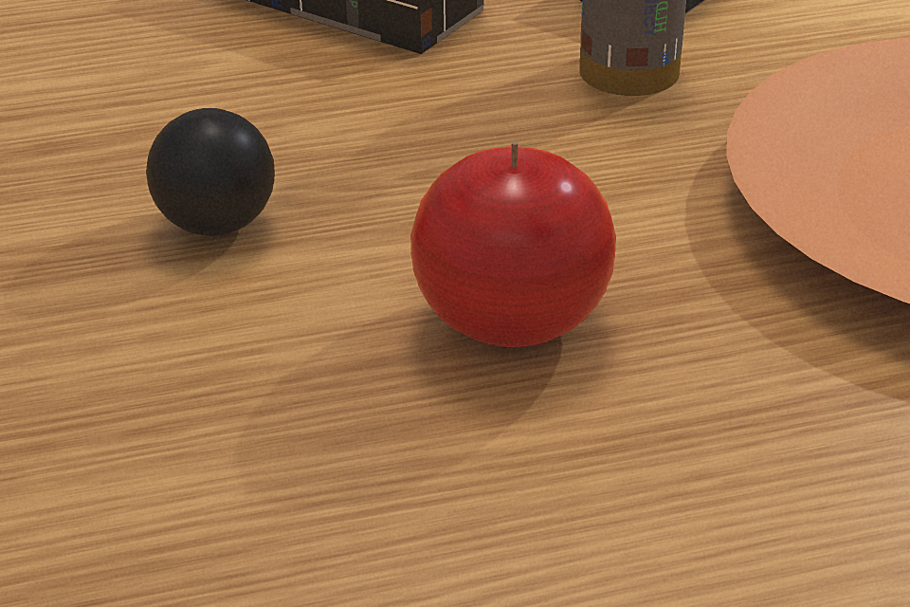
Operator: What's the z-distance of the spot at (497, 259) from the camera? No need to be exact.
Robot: ~580 millimeters
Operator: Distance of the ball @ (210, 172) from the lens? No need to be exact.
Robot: ~657 millimeters
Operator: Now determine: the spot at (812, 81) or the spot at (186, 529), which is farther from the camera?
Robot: the spot at (812, 81)
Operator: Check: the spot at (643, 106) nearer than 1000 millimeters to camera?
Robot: yes
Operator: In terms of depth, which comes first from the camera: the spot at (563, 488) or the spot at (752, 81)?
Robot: the spot at (563, 488)
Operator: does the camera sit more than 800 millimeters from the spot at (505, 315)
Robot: no
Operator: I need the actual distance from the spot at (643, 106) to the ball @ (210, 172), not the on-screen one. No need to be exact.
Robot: ~243 millimeters
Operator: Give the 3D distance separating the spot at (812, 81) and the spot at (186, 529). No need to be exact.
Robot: ~401 millimeters
